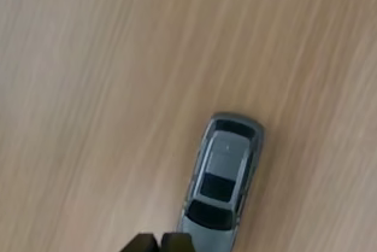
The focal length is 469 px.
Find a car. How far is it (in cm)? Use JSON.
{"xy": [222, 186], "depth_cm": 20.5}
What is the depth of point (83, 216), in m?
0.23
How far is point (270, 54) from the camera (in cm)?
22.0
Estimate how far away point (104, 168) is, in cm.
22.5
